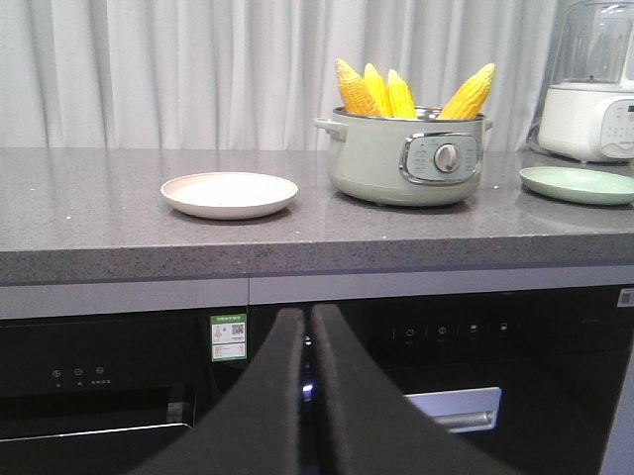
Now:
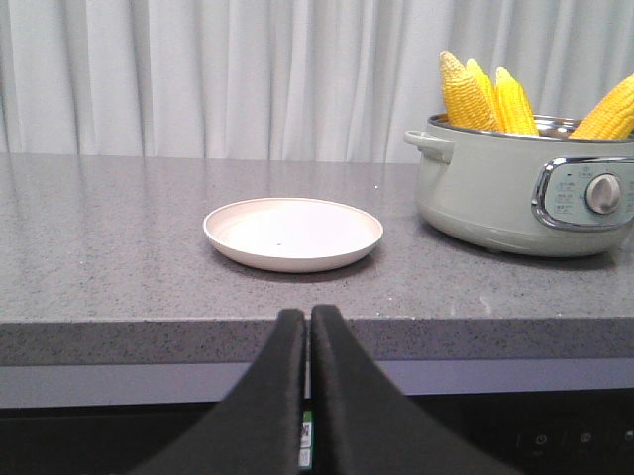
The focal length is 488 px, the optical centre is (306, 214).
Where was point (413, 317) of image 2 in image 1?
[310, 241]
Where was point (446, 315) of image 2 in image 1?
[333, 239]
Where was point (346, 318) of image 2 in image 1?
[264, 243]
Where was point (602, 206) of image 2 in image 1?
[446, 166]
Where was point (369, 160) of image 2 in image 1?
[302, 148]
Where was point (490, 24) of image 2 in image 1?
[396, 34]
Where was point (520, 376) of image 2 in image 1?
[389, 284]
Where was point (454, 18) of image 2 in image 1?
[366, 30]
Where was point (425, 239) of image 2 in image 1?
[333, 199]
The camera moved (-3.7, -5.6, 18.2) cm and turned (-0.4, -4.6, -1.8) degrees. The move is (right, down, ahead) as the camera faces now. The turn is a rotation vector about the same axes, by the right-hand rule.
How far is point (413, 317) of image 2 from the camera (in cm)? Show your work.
Match in image 1: (310, 241)
Lens distortion: small
Without the rotation = (310, 241) rotated by (0.4, 4.6, 1.8) degrees = (348, 238)
Shift in y = 238 - 317 = -79 px
Pixels from centre = 238 - 214 = 24 px
Depth = (focal length · move down - pixels from centre · move ahead) / shift = (488 · (-5.6) - 24 · 18.2) / (-79) = (-2732.8 - 436.8) / (-79) = -3169.6 / (-79) = 40.1 cm
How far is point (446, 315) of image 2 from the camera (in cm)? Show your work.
Match in image 1: (333, 239)
Lens distortion: small
Without the rotation = (333, 239) rotated by (0.4, 4.6, 1.8) degrees = (372, 237)
Shift in y = 237 - 315 = -78 px
Pixels from centre = 237 - 214 = 23 px
Depth = (focal length · move down - pixels from centre · move ahead) / shift = (488 · (-5.6) - 23 · 18.2) / (-78) = (-2732.8 - 418.6) / (-78) = -3151.4 / (-78) = 40.4 cm
